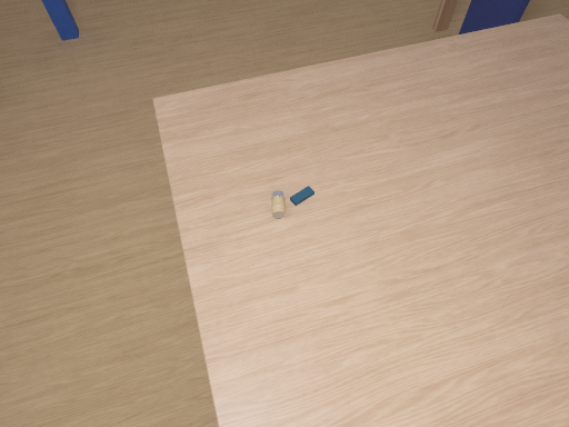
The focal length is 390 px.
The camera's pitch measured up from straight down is 34°.
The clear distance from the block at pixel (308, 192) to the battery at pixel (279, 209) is 1.3 centimeters.
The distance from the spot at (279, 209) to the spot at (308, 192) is 9.6 centimeters.
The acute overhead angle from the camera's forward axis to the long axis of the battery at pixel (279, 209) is 2°.
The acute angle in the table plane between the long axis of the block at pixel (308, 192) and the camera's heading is 53°.
